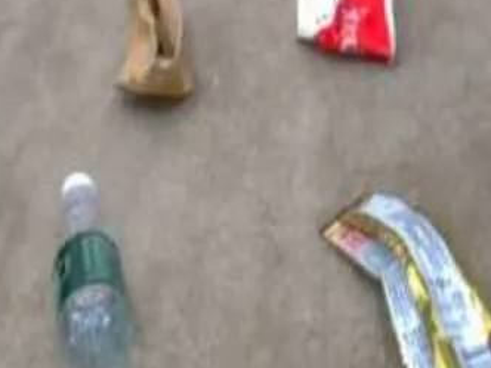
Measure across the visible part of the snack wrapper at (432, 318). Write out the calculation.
True size ≈ 7.0 cm
Edge pixels: (393, 338), (480, 295)
Size in pixels = √((480 − 393)² + (338 − 295)²) = 97 px
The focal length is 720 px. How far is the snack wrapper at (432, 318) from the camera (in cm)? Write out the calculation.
Depth = focal length × true size / size in pixels = 720 × 7.0 / 97 = 52.0 cm
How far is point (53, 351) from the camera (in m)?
0.616
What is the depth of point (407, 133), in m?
0.676
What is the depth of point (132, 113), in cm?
80.6
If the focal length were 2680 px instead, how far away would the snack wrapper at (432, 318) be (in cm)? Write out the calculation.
Depth = focal length × true size / size in pixels = 2680 × 7.0 / 97 = 193.4 cm
